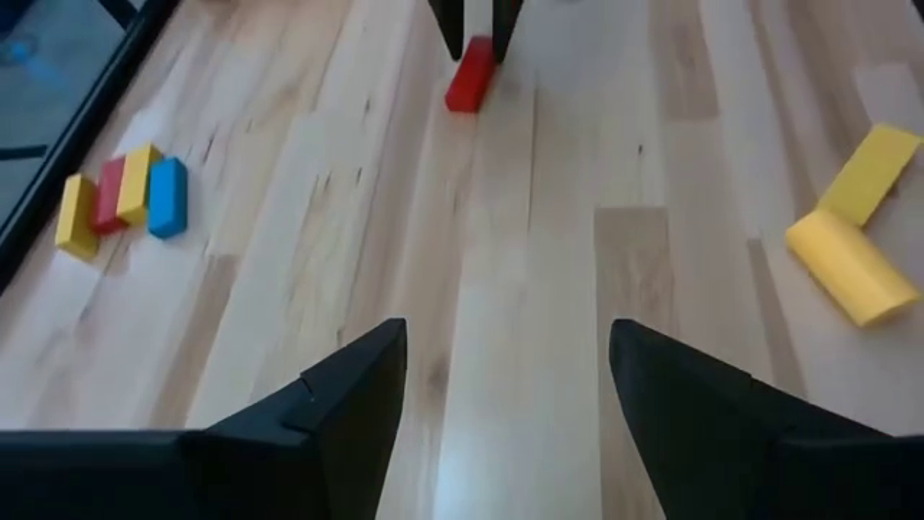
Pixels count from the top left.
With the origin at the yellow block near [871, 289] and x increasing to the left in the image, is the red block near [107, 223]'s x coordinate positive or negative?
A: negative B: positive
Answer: B: positive
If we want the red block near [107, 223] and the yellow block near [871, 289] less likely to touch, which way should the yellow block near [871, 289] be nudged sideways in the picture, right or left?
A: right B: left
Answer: A: right
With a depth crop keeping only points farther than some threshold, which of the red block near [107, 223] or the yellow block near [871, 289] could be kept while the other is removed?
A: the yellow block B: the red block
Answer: B: the red block
